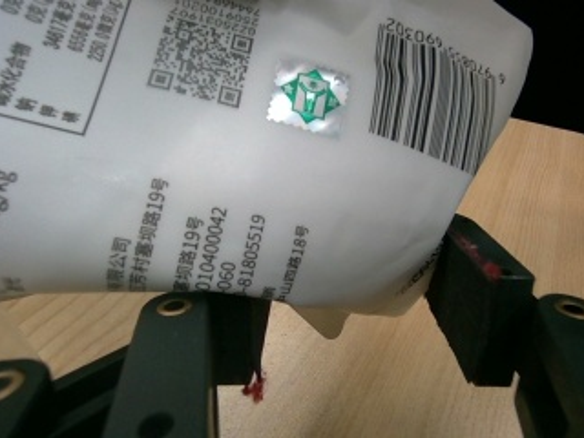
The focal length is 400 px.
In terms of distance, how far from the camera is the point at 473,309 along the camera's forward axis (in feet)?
0.225

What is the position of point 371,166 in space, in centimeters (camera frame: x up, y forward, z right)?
(0.9, 6.5, 1.3)

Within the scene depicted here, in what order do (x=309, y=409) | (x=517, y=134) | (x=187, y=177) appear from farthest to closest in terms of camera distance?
1. (x=517, y=134)
2. (x=309, y=409)
3. (x=187, y=177)

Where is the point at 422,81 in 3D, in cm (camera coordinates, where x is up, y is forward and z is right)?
(2.4, 6.7, 2.3)

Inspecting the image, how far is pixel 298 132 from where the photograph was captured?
62mm

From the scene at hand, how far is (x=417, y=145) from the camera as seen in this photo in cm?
6.7

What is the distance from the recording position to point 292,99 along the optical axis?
2.45 inches

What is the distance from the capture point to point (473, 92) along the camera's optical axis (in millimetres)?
71

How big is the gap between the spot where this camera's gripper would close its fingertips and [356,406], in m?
0.075

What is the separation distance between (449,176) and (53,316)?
186mm

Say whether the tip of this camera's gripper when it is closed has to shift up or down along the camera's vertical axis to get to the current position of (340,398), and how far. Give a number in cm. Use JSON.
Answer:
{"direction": "down", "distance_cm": 6.2}

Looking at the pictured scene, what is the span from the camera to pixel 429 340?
173mm

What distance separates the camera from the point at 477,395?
0.153 m

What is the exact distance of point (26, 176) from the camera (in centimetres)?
5.4

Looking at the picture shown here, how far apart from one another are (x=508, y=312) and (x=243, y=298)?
0.044 metres

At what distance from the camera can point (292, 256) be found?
0.210 feet

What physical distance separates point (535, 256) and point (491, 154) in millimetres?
115

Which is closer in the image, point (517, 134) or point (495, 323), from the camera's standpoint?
point (495, 323)

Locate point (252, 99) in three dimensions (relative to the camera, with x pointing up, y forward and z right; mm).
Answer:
(18, 61, -6)

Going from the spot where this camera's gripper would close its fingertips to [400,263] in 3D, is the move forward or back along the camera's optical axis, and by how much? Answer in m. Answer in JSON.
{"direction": "back", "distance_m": 0.040}

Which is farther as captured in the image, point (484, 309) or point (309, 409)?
point (309, 409)

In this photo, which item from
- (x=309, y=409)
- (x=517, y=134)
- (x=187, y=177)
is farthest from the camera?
(x=517, y=134)

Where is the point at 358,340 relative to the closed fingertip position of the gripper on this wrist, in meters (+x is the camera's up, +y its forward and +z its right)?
(-0.046, 0.060, 0.014)

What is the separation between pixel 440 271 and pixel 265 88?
50 millimetres

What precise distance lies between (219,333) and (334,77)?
0.150 feet

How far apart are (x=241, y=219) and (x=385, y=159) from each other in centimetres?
2.6

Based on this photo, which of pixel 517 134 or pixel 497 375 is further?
pixel 517 134
